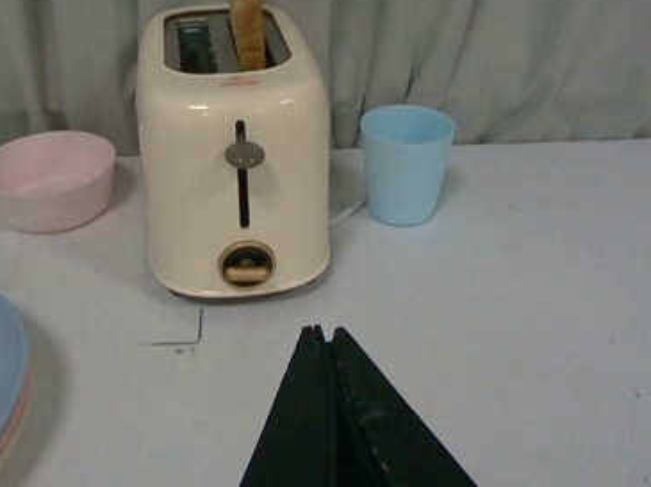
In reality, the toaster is 12.6 centimetres wide.
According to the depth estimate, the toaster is 44.5 centimetres from the camera.
